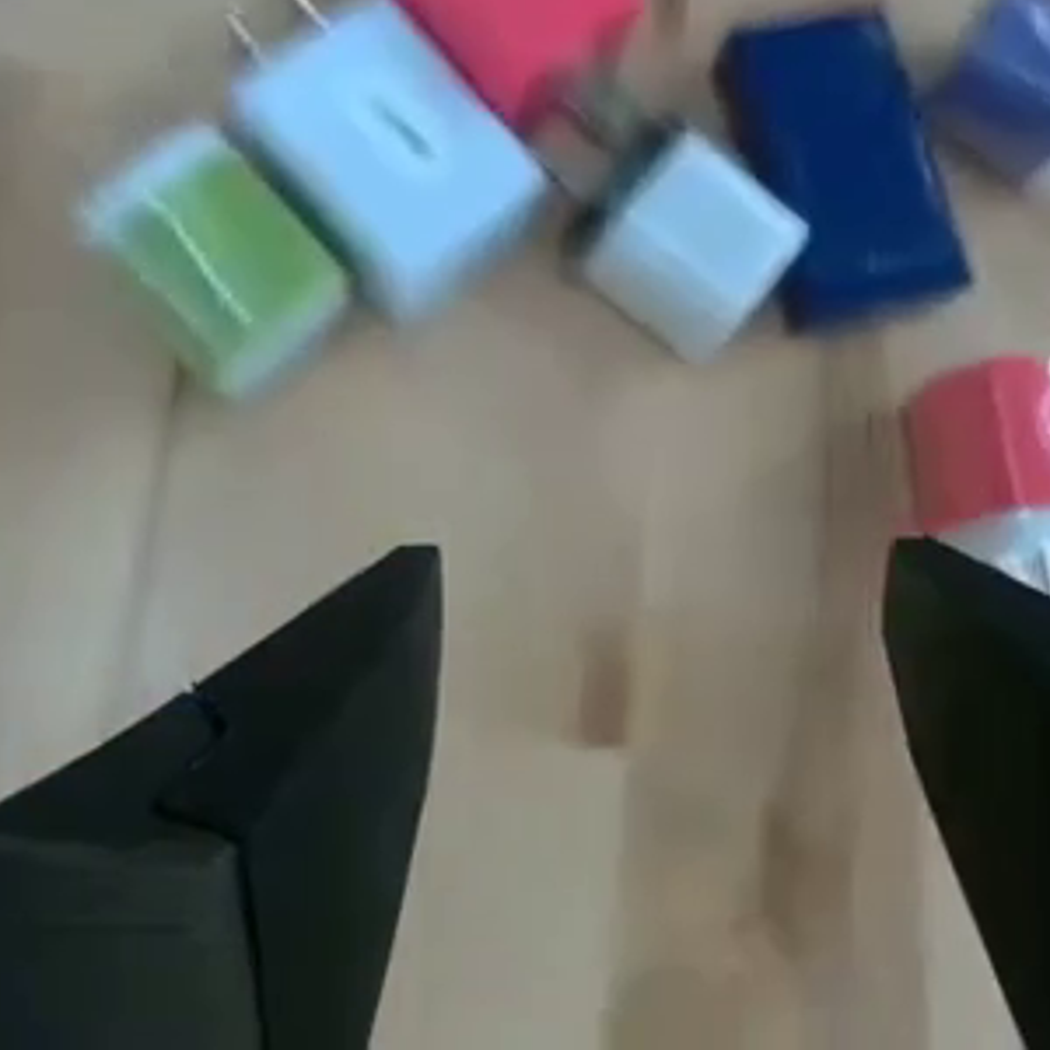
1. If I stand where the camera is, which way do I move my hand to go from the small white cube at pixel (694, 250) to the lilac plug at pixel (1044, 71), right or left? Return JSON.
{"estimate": "right"}
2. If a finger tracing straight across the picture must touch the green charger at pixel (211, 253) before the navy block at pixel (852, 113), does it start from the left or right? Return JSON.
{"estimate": "left"}
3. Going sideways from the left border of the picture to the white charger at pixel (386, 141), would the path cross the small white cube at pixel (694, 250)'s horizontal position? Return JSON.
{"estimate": "no"}
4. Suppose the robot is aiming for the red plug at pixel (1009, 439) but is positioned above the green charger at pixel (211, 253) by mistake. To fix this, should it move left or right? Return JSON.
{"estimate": "right"}
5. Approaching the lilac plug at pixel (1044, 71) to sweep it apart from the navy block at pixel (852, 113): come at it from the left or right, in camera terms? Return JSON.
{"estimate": "left"}
